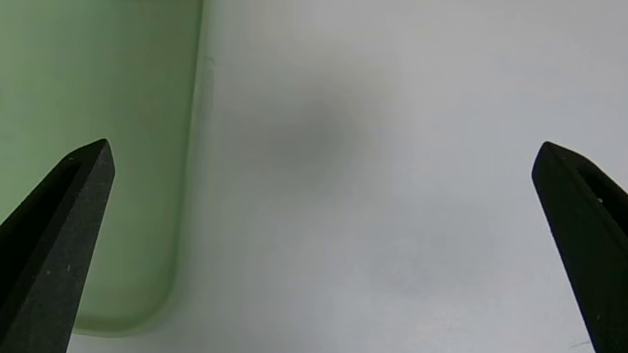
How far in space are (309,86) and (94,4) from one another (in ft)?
0.399

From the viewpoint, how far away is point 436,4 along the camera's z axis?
29.2cm

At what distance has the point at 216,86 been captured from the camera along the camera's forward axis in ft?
0.931

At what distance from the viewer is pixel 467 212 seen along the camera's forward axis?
0.914ft

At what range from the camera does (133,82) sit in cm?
28.2

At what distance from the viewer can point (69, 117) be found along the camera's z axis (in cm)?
27.8

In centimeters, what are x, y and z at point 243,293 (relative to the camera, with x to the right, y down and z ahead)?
(-3.5, 5.8, 27.1)

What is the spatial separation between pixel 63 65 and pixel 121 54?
0.031 meters

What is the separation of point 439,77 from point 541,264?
0.105 meters

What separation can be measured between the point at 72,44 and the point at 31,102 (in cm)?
3.7

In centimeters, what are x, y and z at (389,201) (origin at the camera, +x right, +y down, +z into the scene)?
(3.7, 1.2, 27.9)

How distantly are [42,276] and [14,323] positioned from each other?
0.038 feet

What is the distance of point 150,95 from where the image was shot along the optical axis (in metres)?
0.281

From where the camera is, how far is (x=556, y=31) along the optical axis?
29.2cm

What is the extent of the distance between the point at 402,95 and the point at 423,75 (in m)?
0.015

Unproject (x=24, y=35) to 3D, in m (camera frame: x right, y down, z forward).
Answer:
(-0.153, -0.075, 0.283)

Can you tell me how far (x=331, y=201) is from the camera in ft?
0.911

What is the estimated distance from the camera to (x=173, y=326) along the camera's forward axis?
268 mm
